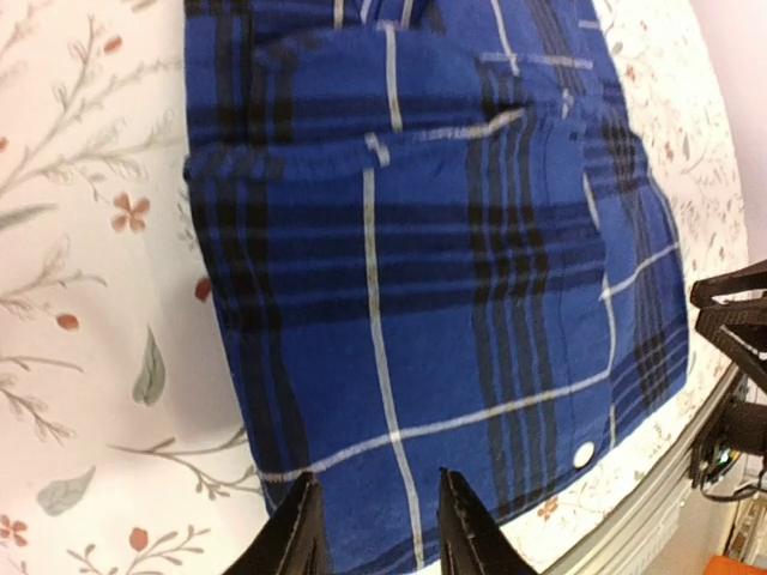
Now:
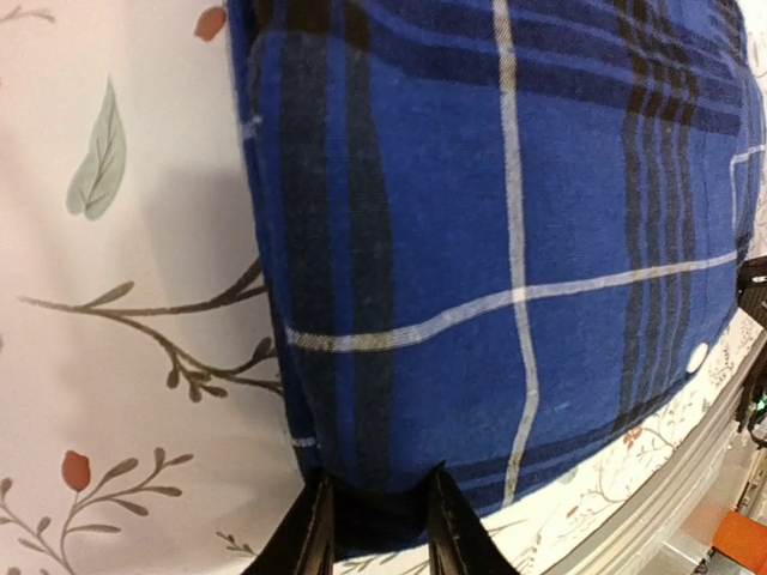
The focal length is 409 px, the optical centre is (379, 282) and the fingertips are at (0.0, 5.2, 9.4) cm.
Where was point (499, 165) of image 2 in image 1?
[372, 364]
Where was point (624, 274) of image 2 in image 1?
[481, 413]
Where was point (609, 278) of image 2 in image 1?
[466, 417]
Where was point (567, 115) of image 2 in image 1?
[422, 322]
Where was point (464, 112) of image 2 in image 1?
[346, 336]
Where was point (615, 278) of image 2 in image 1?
[472, 417]
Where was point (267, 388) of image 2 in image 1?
[254, 492]
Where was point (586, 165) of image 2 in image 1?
[439, 350]
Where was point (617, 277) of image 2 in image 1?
[474, 416]
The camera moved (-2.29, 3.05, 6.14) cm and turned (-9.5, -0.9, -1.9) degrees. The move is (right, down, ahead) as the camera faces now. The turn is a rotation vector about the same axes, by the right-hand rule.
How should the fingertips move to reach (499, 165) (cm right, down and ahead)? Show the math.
Same point in image 1: (372, 364)
Lens distortion: small
With the camera's turn undone = (372, 364) rotated by (9.5, 0.9, 1.9) degrees = (377, 295)
Parallax in y = 295 - 165 = 130 px
Pixels from centre = 295 - 282 = 13 px
Depth = (focal length * move down - pixels from centre * move ahead) / parallax = (409 * 3.05 - 13 * 6.14) / 130 = (1247.45 - 79.82) / 130 = 1167.63 / 130 = 9.0 cm
Right of the camera ~ 2.8 cm
Down from the camera ~ -2.7 cm
Offset = (right, down, depth) - fingertips = (2.8, -2.7, 9.0) - (0.0, 5.2, 9.4) = (2.8, -7.9, -0.4) cm
Between the fingers? no
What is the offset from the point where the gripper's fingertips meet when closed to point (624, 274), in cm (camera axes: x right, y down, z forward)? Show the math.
Same point in image 1: (481, 413)
Lens distortion: too large to triangulate
Depth by eye ~ 10.4 cm
Right of the camera ~ 7.1 cm
Down from the camera ~ -0.2 cm
Offset = (right, down, depth) - fingertips = (7.1, -0.2, 10.4) - (0.0, 5.2, 9.4) = (7.1, -5.4, 1.0) cm
Between the fingers? no
